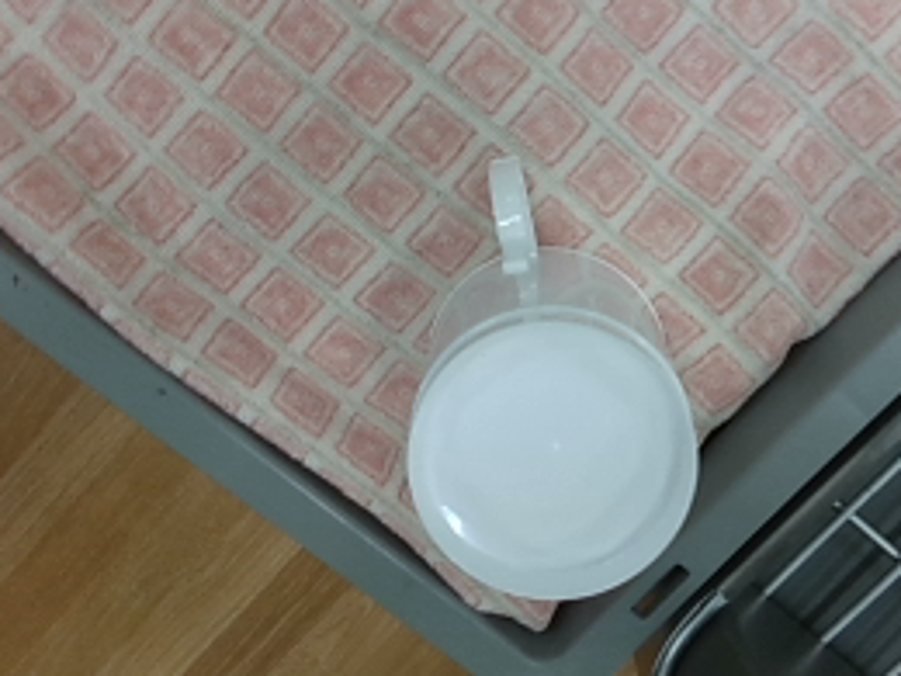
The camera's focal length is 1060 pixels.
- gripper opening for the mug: 2.4in
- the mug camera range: 9.6in
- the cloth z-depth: 11.7in
